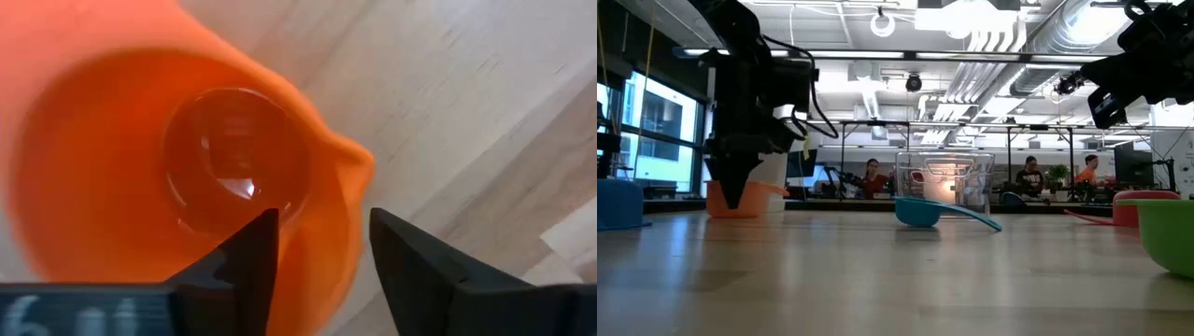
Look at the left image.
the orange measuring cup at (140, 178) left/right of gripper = Left.
